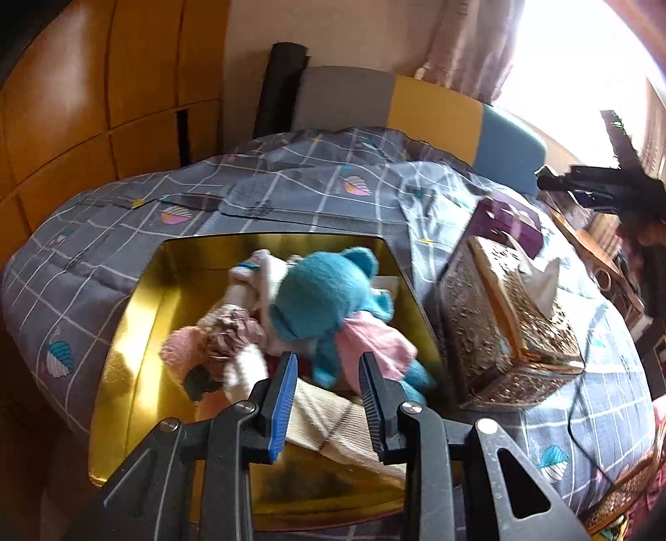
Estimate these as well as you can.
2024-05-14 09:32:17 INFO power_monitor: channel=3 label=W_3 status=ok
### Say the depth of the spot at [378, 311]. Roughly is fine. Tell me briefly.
Maybe 203 mm.

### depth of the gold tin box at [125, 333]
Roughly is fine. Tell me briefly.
Roughly 180 mm from the viewpoint.

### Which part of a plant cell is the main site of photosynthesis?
The chloroplast

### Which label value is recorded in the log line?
The recorded label value is W_3.

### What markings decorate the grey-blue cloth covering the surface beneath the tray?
Pale grid lines and leaf motifs

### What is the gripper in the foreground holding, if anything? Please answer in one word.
Nothing

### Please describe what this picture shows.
A black gripper with blue-tipped fingers is positioned in front of a golden tray of soft items, beside an ornate tissue box on a patterned cloth, with another dark robotic device at the right.

